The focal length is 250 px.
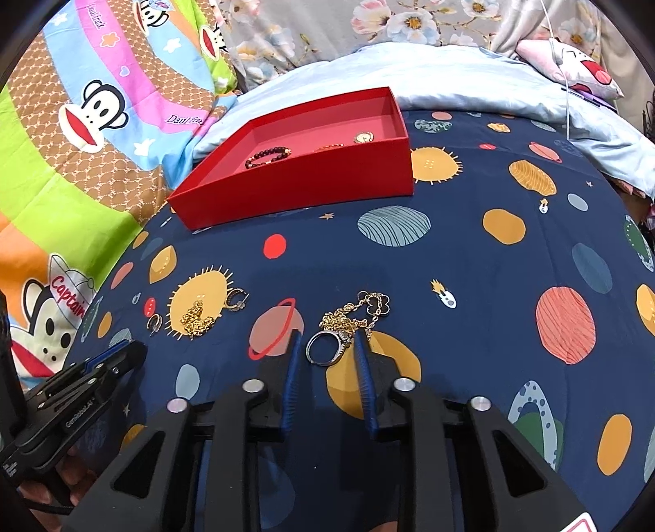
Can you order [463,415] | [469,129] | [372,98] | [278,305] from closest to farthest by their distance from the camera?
[463,415]
[278,305]
[469,129]
[372,98]

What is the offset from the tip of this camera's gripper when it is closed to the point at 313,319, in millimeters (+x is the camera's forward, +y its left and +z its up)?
(15, 10, 11)

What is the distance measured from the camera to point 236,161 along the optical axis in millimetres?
336

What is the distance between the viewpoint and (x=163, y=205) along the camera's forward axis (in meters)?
0.375

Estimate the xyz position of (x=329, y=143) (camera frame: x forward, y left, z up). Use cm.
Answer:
(29.7, 0.0, 17.0)

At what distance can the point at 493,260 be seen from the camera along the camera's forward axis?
131 millimetres

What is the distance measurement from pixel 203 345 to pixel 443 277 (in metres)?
0.160

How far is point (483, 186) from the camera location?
0.174 meters

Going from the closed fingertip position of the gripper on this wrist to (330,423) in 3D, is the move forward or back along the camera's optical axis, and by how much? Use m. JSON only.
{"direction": "back", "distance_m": 0.024}

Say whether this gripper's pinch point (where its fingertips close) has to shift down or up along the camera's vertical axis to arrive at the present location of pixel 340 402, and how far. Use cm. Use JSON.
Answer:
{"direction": "down", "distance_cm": 2.4}

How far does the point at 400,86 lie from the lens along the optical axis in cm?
33.3

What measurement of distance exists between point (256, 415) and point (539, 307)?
146mm

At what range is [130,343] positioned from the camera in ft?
0.492

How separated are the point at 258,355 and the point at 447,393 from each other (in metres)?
0.104

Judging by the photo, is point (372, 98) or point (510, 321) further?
point (372, 98)

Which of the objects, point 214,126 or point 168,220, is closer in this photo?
point 168,220

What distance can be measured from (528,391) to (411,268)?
0.097m

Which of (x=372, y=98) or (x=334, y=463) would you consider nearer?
(x=334, y=463)

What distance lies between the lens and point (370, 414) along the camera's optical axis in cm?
7.0

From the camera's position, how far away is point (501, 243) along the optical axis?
13.7cm

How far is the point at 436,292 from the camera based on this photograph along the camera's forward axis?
0.131 m

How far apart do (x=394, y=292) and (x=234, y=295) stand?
0.111m

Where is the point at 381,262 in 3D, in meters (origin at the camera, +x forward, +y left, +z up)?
(0.153, -0.032, 0.008)

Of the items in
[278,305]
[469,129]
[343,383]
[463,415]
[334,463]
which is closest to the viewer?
[463,415]

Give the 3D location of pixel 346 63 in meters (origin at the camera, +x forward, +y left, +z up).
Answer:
(0.723, -0.069, 0.819)

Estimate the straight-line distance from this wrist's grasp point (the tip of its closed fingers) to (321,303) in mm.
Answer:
29

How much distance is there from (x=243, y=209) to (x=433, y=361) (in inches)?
7.79
